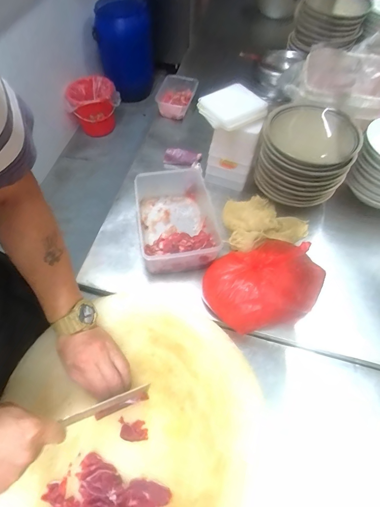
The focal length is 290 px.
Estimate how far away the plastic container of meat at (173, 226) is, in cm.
70.2
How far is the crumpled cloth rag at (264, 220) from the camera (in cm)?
71.7
